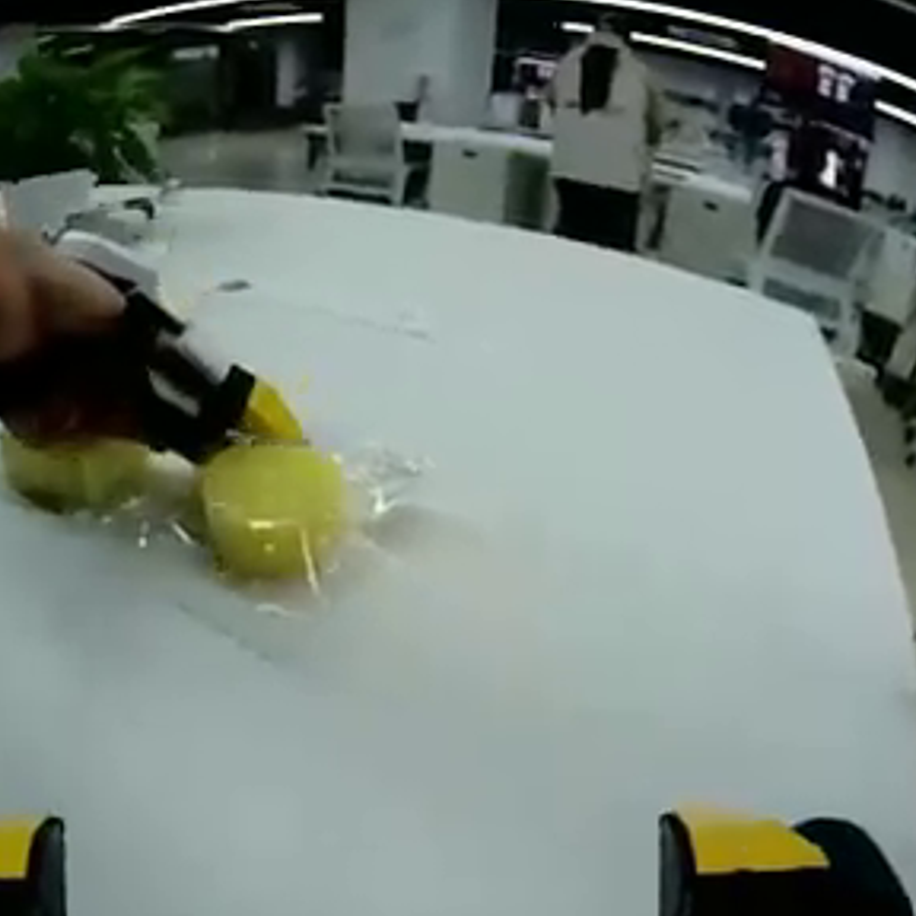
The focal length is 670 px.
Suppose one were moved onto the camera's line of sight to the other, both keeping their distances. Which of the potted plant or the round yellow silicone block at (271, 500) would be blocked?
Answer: the potted plant
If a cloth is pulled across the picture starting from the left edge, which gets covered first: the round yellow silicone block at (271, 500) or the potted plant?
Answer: the potted plant
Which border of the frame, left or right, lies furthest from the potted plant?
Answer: right
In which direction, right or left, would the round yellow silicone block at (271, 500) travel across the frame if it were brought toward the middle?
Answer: right
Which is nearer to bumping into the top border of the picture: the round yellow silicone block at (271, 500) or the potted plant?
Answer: the potted plant
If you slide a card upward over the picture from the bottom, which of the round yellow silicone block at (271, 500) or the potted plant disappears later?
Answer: the potted plant
